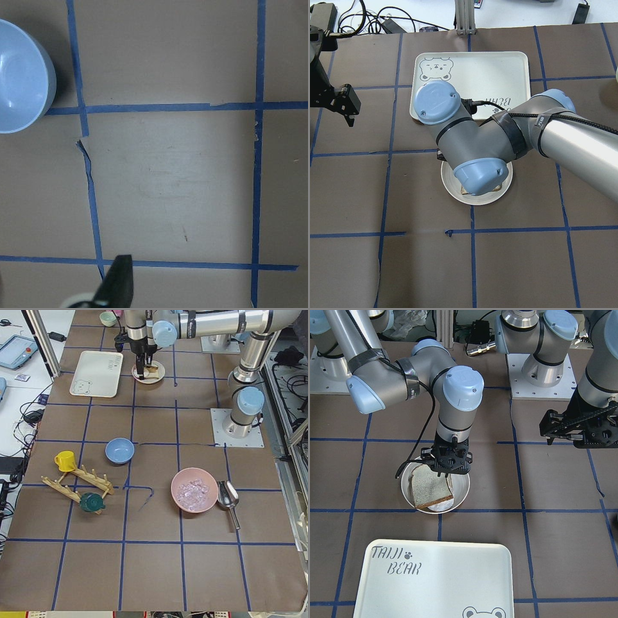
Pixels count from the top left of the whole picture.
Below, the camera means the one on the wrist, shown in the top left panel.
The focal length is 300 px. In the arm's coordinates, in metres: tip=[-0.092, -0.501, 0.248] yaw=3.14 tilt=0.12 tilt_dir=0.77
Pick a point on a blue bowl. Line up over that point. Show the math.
Blue bowl: at (16, 77)
Going straight down, the gripper lands at: (223, 160)
Offset right in the picture ≈ -0.276 m
Offset up in the picture ≈ 0.118 m
Picture right, in the arm's axes = (cos(yaw), sin(yaw)) = (cos(3.14), sin(3.14)) = (-1.000, 0.002)
Picture up, in the arm's axes = (-sin(yaw), cos(yaw)) = (-0.002, -1.000)
Move = offset right × picture right + offset up × picture up = -0.276 × (-1.000, 0.002) + 0.118 × (-0.002, -1.000) = (0.276, -0.119) m
Goal = tip + move = (-0.092, -0.501) + (0.276, -0.119) = (0.184, -0.620) m
Length of the move = √(0.276² + (-0.119)²) = 0.301 m
Lined up to begin with (within 0.02 m)? 0.301 ≥ 0.02, so no
